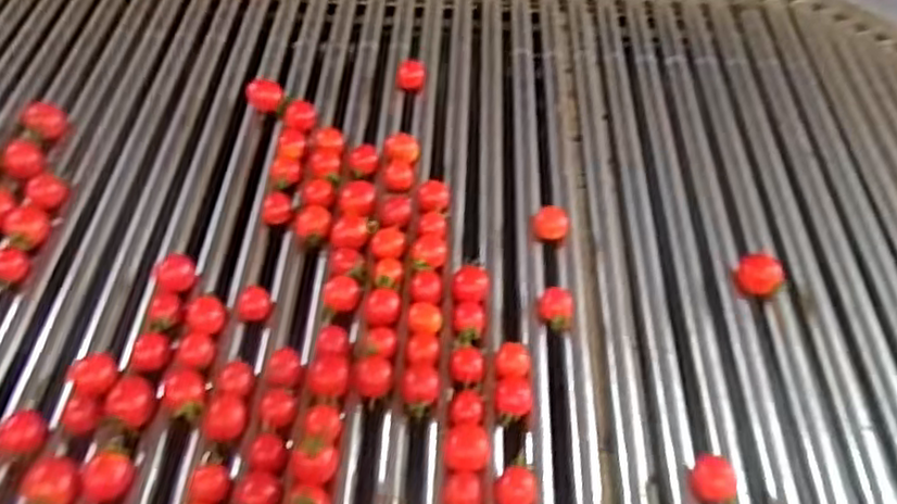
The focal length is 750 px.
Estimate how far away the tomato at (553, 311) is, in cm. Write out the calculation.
Edge pixels: (555, 286), (555, 330)
Real size ≈ 3.4 cm
Size in the image = 330 - 286 = 44 px
Depth = focal length * real size / size in the image = 750 * 3.4 / 44 = 58.0 cm
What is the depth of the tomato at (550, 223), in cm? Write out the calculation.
Edge pixels: (531, 223), (570, 223)
Real size ≈ 3.2 cm
Size in the image = 570 - 531 = 39 px
Depth = focal length * real size / size in the image = 750 * 3.2 / 39 = 61.5 cm
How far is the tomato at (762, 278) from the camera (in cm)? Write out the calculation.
Edge pixels: (733, 275), (785, 275)
Real size ≈ 4.0 cm
Size in the image = 785 - 733 = 52 px
Depth = focal length * real size / size in the image = 750 * 4.0 / 52 = 57.7 cm
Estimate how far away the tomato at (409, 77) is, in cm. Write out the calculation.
Edge pixels: (411, 58), (411, 92)
Real size ≈ 3.3 cm
Size in the image = 92 - 58 = 34 px
Depth = focal length * real size / size in the image = 750 * 3.3 / 34 = 72.8 cm
